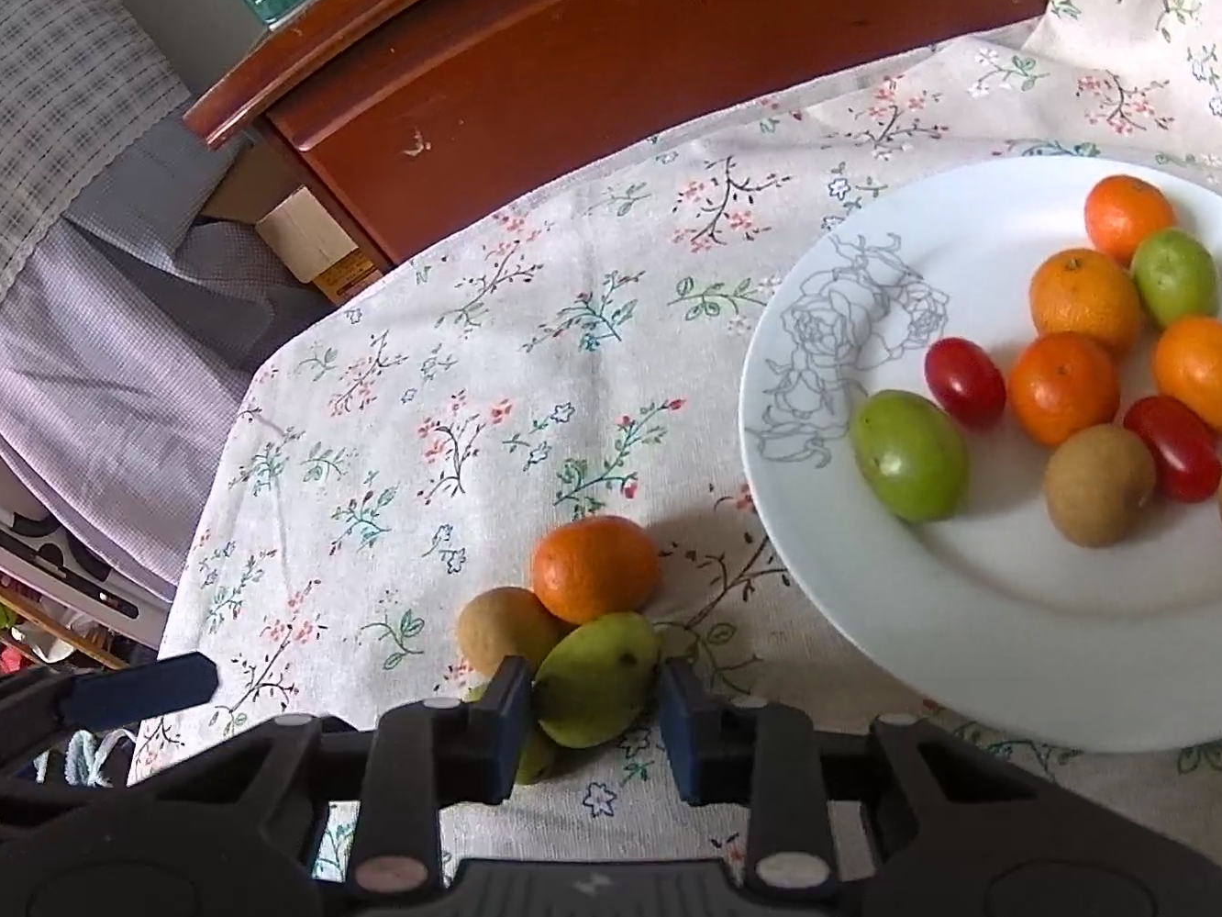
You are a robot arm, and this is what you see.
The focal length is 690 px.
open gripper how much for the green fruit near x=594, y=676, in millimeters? 34
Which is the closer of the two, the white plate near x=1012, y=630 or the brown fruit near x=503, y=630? white plate
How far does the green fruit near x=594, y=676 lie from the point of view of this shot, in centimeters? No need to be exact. 14
